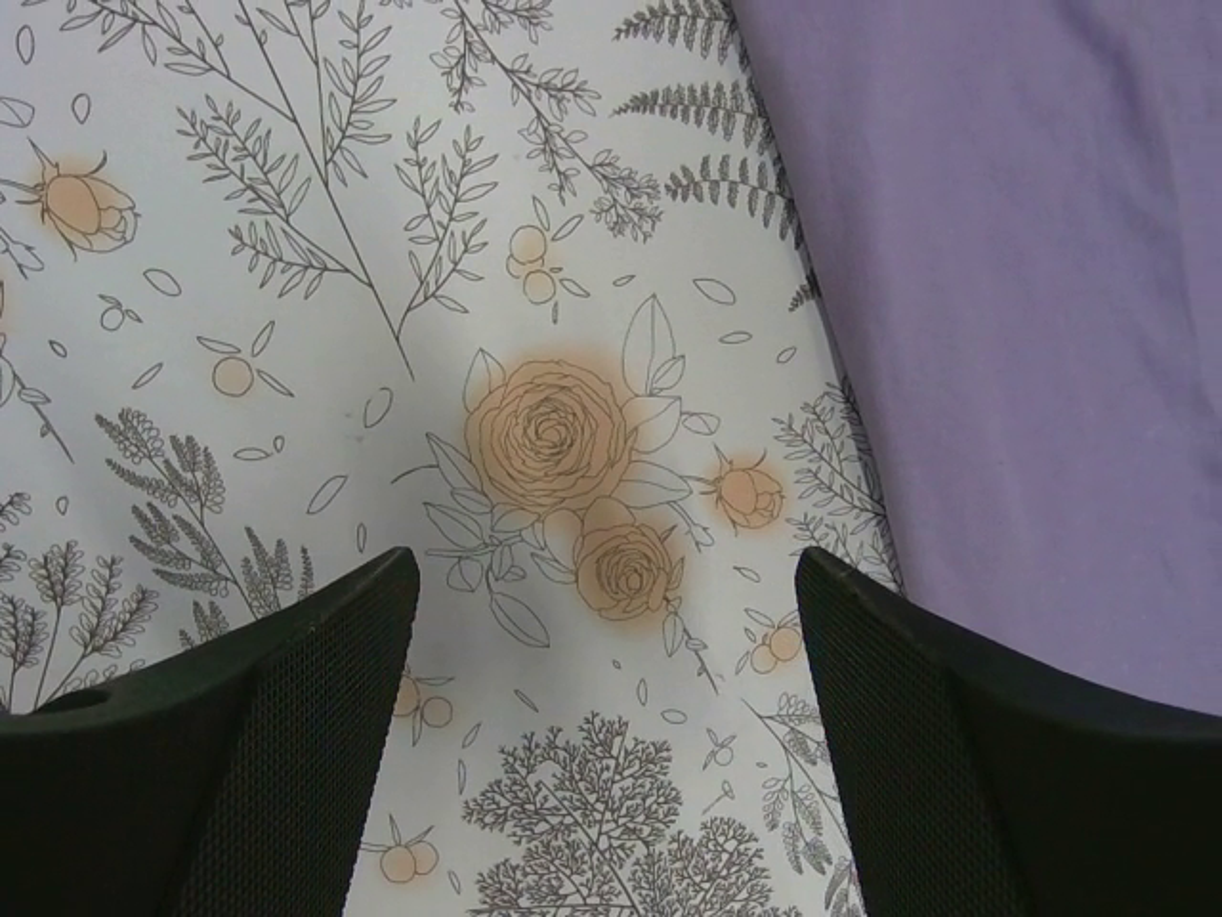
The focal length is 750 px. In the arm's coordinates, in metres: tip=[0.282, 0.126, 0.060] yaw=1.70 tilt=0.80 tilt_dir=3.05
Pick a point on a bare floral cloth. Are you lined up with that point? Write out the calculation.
Bare floral cloth: pixel (430, 276)
Where the gripper would land, going straight down: (568, 522)
Error right in the image ≈ -0.033 m
Error up in the image ≈ 0.062 m
Image right, in the arm's axes = (cos(yaw), sin(yaw)) = (cos(1.70), sin(1.70)) = (-0.129, 0.992)
Image up, in the arm's axes = (-sin(yaw), cos(yaw)) = (-0.992, -0.129)
Move = error right × image right + error up × image up = -0.033 × (-0.129, 0.992) + 0.062 × (-0.992, -0.129) = (-0.057, -0.041) m
New position = tip + move = (0.282, 0.126) + (-0.057, -0.041) = (0.225, 0.085) m
Distance to move = √((-0.057)² + (-0.041)²) = 0.070 m
Lined up (within 0.02 m)? 0.070 ≥ 0.02, so no
